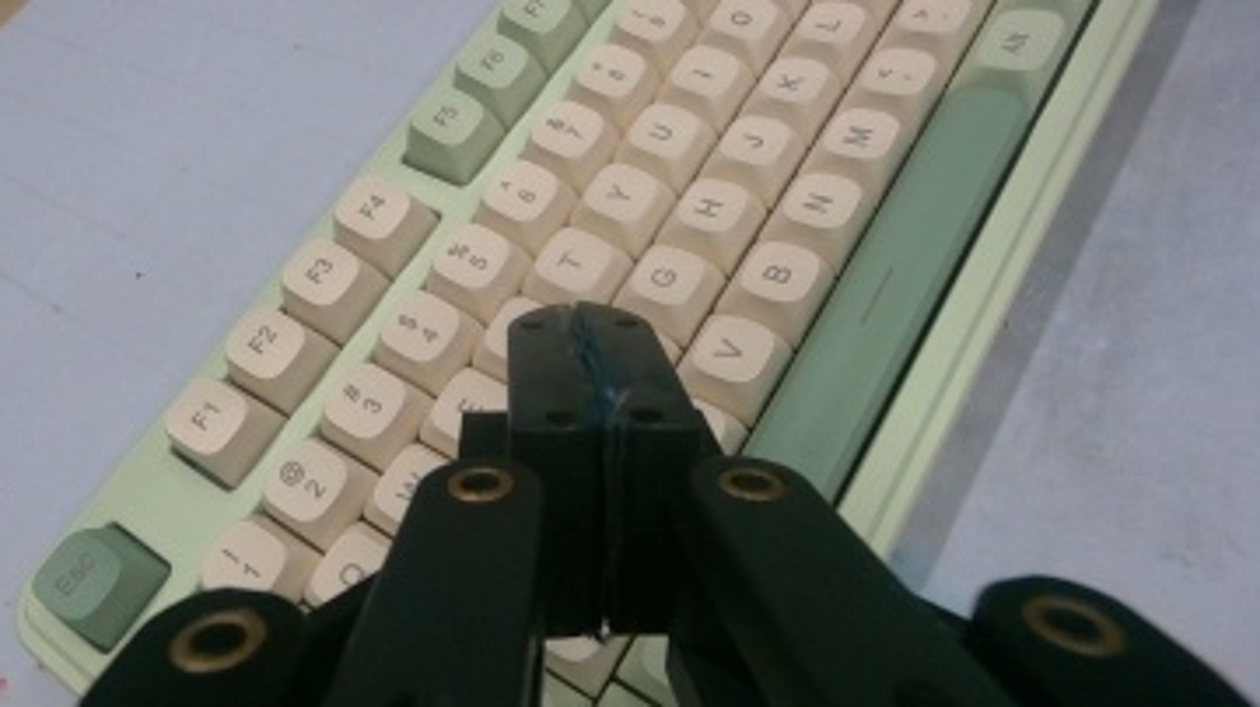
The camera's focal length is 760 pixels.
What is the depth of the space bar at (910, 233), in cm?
14.2
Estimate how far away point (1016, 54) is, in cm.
15.6
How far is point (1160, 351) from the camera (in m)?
0.15
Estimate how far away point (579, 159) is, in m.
0.17
